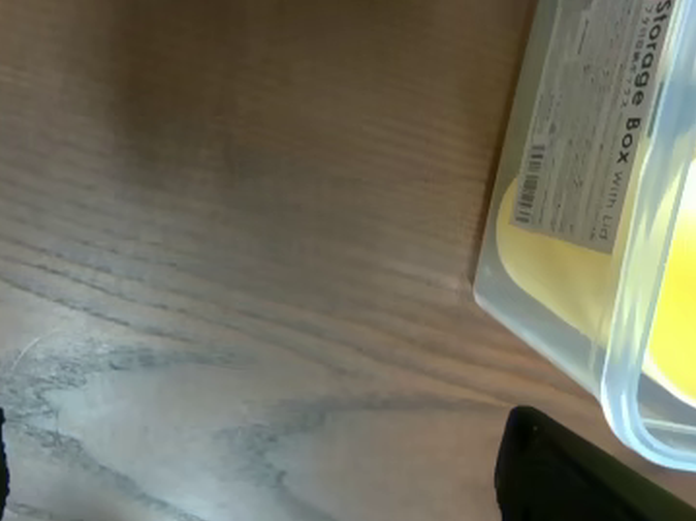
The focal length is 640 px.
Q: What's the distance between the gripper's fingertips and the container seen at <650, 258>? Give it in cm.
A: 10.7
